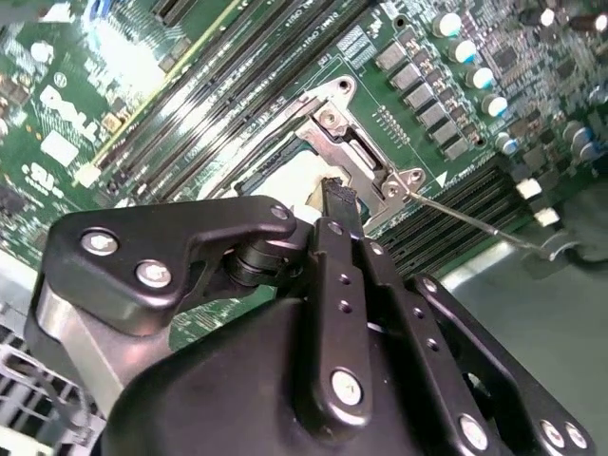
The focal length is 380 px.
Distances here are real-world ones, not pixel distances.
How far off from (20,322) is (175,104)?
19.2 centimetres

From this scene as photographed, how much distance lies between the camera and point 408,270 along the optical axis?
0.21 m

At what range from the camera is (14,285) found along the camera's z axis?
231 millimetres

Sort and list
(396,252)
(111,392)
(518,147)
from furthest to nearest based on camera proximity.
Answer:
1. (396,252)
2. (518,147)
3. (111,392)

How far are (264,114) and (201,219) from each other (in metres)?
0.09

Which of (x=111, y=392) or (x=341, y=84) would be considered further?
(x=341, y=84)

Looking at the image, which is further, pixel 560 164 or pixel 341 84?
pixel 560 164

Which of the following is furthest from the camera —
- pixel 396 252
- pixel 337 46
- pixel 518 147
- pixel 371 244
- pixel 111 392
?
pixel 396 252

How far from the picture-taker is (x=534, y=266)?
0.19m

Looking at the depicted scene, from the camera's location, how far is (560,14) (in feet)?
0.48

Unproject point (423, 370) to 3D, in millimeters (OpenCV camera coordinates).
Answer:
(25, 30, 77)

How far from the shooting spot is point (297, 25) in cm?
14.7

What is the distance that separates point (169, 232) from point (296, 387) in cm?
4.4

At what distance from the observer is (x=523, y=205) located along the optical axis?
0.19m

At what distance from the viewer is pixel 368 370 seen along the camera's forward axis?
0.230 ft

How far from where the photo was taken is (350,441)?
0.06 m

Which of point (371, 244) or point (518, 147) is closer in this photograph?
point (371, 244)

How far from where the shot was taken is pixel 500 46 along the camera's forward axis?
0.15 metres

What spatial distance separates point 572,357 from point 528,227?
73mm

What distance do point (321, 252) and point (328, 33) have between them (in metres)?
0.10

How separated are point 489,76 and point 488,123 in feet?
0.08

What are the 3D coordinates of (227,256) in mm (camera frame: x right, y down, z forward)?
(-23, 10, 113)

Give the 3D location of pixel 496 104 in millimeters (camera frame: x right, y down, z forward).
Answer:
(82, -51, 157)
